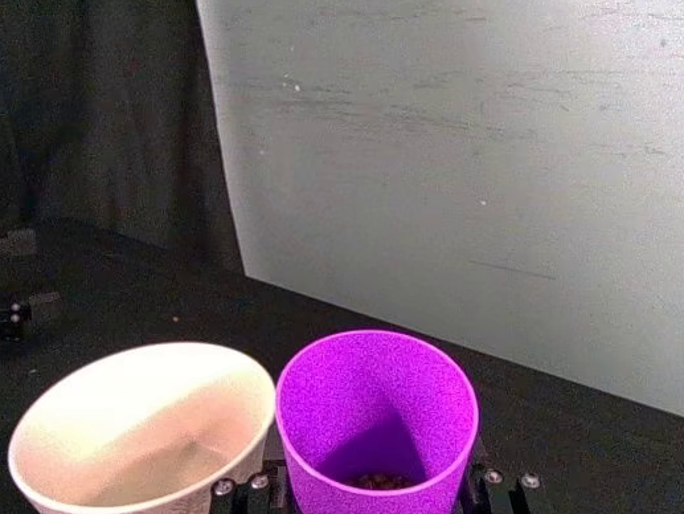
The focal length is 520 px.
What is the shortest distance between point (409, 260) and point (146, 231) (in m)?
0.478

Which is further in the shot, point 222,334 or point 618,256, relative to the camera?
point 618,256

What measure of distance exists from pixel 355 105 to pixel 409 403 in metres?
0.694

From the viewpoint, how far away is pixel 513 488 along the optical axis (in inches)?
5.45

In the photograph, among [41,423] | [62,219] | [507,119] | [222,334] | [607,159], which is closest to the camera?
[41,423]

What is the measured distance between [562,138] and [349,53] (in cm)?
33.1

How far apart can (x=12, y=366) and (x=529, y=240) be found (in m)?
0.621

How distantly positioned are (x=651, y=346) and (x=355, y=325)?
1.395 ft

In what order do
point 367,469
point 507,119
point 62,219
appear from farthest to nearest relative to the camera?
point 62,219 → point 507,119 → point 367,469

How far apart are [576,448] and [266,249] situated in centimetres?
73.6

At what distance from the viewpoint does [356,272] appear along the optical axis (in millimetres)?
907

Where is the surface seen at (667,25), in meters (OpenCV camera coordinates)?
(0.348, -0.247, 0.553)

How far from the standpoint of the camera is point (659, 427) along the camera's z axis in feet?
1.242

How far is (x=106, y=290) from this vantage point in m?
0.590

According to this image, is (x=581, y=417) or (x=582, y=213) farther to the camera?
(x=582, y=213)

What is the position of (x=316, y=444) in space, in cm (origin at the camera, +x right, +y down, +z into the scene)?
(-0.8, 5.9, 16.5)

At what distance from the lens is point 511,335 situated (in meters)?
0.781

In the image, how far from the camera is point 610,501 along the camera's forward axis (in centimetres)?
32.7

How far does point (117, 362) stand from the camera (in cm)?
32.2

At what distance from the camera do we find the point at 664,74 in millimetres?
569

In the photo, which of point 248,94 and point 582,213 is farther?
point 248,94

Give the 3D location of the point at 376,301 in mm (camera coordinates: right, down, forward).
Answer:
(59, 76, 904)

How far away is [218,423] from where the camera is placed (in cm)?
33.9
